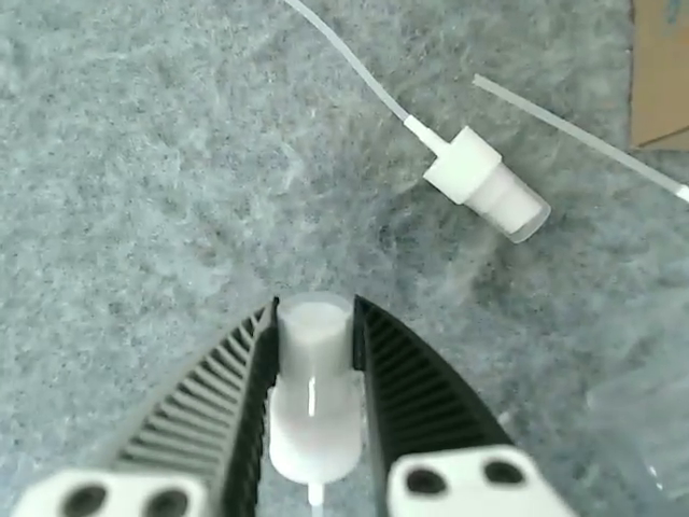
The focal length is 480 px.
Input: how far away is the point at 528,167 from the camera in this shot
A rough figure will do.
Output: ~18 cm.
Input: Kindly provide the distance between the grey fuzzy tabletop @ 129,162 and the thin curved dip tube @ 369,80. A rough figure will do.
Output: ~10 cm.
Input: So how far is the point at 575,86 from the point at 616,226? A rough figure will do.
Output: ~5 cm.
